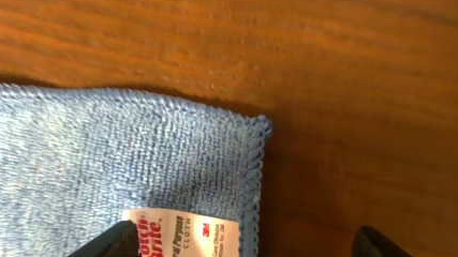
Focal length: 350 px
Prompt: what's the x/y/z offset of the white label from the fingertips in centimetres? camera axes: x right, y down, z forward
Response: (-1.7, 0.1, 1.2)

